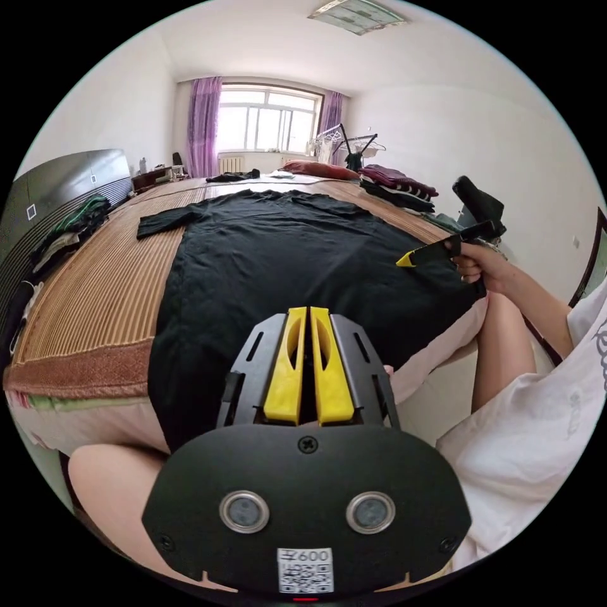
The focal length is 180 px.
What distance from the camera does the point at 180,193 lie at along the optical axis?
881 millimetres

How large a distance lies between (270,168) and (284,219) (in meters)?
5.492

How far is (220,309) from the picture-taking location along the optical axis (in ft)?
0.757

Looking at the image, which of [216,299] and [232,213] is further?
[232,213]

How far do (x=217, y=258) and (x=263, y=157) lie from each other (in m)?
5.799

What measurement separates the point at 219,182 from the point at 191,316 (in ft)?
5.216

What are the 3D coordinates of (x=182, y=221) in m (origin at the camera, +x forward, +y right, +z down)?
(0.483, -0.429, -0.304)

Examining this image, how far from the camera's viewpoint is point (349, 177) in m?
1.876

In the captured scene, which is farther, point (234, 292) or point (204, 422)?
point (234, 292)

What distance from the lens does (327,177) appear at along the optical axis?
176.7cm

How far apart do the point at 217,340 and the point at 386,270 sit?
34.5cm

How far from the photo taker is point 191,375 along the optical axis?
6.48 inches

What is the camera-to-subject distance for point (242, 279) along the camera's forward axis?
28.8cm

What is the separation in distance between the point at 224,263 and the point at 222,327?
16.5cm

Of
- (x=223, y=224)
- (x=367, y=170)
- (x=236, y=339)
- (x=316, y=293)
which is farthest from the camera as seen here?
(x=367, y=170)

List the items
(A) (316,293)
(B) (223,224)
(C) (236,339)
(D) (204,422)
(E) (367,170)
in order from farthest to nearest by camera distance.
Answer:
(E) (367,170) > (B) (223,224) > (A) (316,293) > (C) (236,339) > (D) (204,422)

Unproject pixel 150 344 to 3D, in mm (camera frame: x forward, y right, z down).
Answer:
(166, -192, 42)

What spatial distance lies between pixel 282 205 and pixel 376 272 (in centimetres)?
56.5

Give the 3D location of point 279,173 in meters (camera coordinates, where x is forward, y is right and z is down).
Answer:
(1.684, -0.322, -1.558)

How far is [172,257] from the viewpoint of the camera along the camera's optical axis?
1.103ft

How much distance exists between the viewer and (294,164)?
173.0 centimetres

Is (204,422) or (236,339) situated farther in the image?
(236,339)

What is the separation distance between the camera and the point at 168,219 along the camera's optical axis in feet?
1.660
